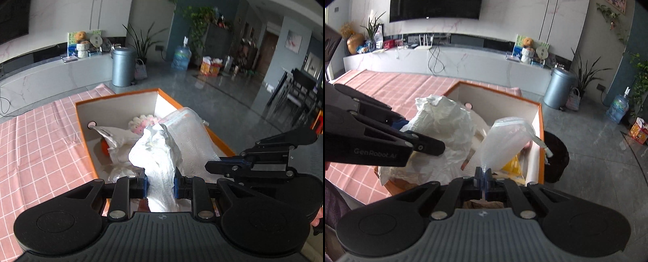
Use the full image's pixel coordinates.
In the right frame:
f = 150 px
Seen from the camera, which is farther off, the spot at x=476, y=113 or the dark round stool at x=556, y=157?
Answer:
The dark round stool at x=556, y=157 is the more distant one.
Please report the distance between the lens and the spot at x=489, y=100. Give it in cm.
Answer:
36.6cm, roughly.
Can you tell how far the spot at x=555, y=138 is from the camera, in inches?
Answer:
The spot at x=555, y=138 sits about 27.4in away.
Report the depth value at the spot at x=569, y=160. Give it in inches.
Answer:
Roughly 37.7in.
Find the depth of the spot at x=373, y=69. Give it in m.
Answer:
I'd estimate 1.540m.
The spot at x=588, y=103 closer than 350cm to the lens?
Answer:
yes
